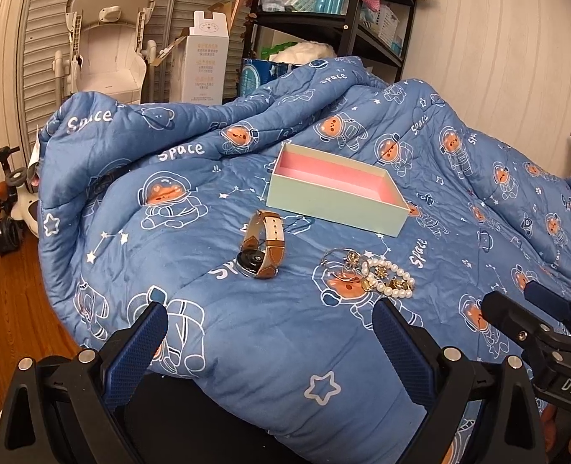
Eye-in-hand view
### What's the depth to point (108, 208)? (Unit: mm)
Roughly 251 mm.

### am i right that point (96, 390) is further from camera than point (65, 104)
True or false?
False.

### Give the 3D distance separating point (96, 390) and point (108, 208). (Unit: mm)
Roughly 268 mm.

### Give me the depth of point (265, 319). (Unit: mm)
Roughly 196 mm.

